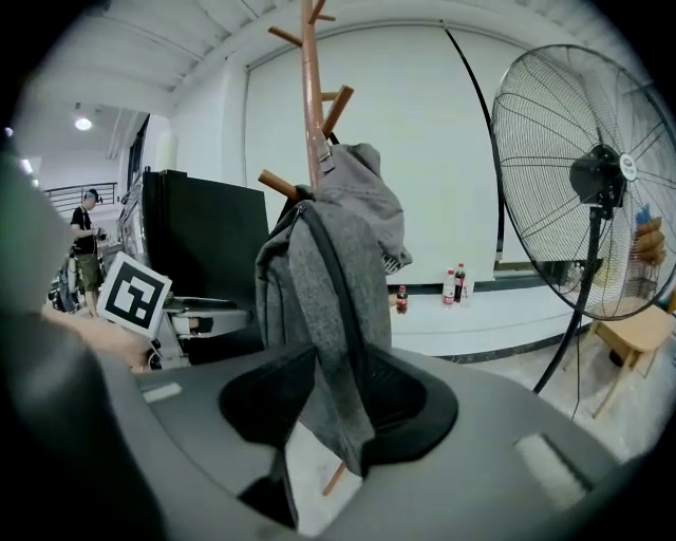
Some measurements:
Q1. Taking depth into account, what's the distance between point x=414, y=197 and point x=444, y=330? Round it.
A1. approximately 29 in

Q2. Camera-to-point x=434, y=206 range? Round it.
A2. approximately 32 in

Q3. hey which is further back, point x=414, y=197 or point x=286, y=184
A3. point x=414, y=197

